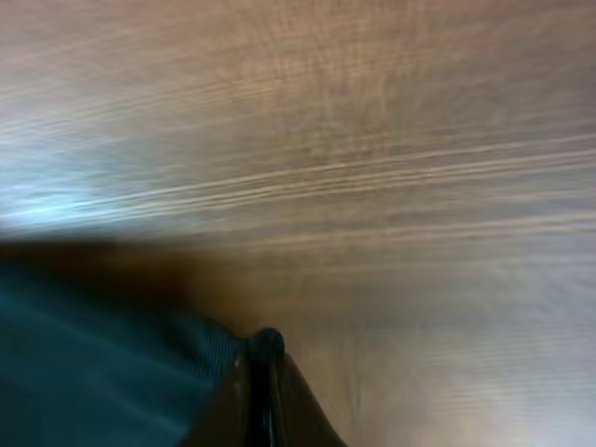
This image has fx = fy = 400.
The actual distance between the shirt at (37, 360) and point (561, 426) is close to 22.2 cm.
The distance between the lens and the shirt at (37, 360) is 17.6 cm.
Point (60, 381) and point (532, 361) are 20.1 cm apart.
